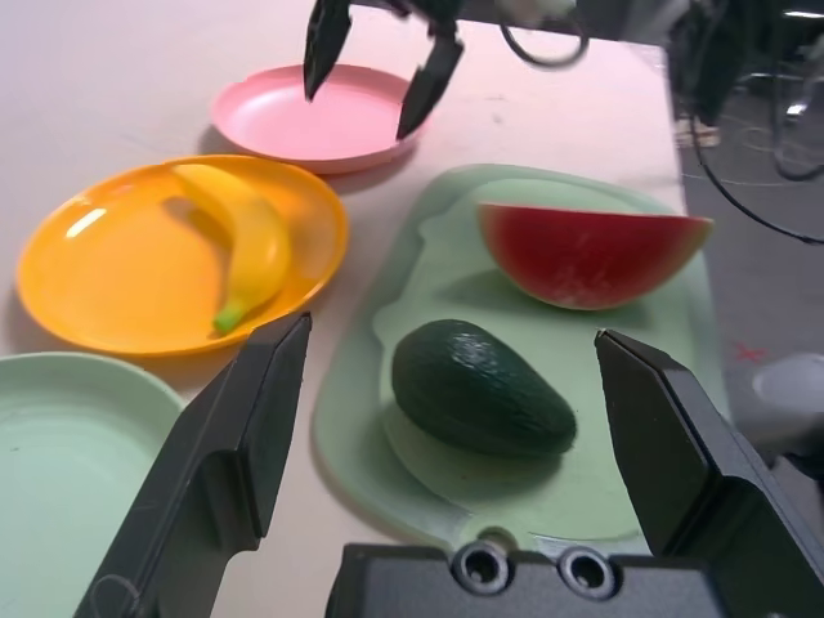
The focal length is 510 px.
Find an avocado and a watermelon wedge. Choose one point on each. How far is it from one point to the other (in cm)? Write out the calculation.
Avocado: pixel (465, 386), depth: about 21.3 cm
Watermelon wedge: pixel (573, 258), depth: about 29.6 cm
Difference in the image plane: about 9.5 cm
Depth difference = 29.6 - 21.3 = 8.3 cm
Straight-line distance = sqrt(difference in the image plane^2 + depth difference^2) = sqrt(9.5^2 + 8.3^2) = 12.6 cm
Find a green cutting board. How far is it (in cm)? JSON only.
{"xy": [444, 495], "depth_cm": 23.3}
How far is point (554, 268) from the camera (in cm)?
30.2
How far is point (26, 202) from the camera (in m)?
0.38
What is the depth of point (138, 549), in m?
0.06
